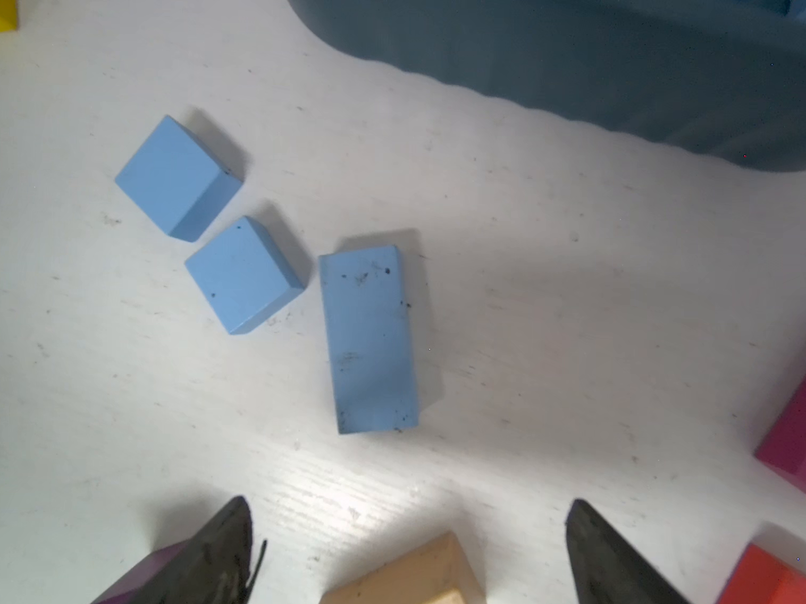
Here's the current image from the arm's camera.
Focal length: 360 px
Along the gripper's pointing direction, the blue cube near [173, 178] lies ahead of the fingertips by 2.8 inches.
To aim the arm at the plain wooden block near [421, 596], jog it 0.1 inches to the right and 1.4 inches down.
For the TCP to aim directly at the blue cube near [173, 178], the required in-plane correction is 3.4 inches to the left and 2.8 inches up.
The range from the camera to the plain wooden block near [421, 596] is 4.4 inches.
